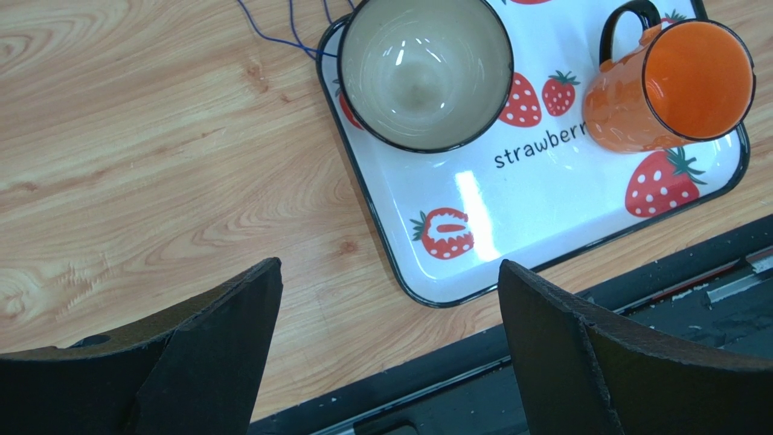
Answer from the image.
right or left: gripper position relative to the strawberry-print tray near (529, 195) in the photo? Left.
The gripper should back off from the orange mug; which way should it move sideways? Left.
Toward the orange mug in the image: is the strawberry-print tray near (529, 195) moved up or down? Up.
